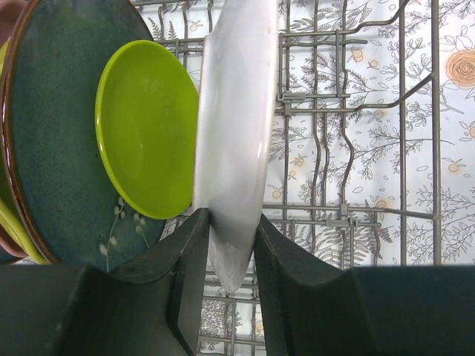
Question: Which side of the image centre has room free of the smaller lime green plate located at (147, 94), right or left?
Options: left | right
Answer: right

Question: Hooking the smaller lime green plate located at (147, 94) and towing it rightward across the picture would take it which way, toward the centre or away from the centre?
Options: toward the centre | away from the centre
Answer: toward the centre

